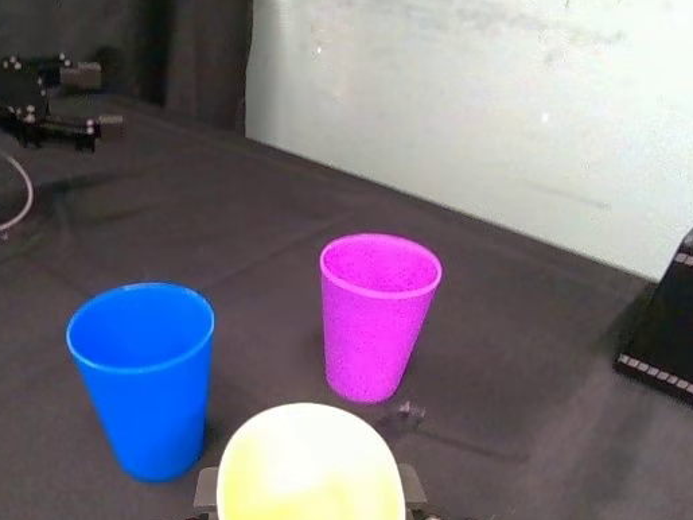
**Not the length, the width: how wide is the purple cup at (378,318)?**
That'd be about 54mm.

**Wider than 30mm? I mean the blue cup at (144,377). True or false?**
true

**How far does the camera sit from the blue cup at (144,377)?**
Estimated at 211mm.

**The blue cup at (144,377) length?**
94mm end to end.

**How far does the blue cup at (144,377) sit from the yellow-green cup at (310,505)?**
They're about 81mm apart.

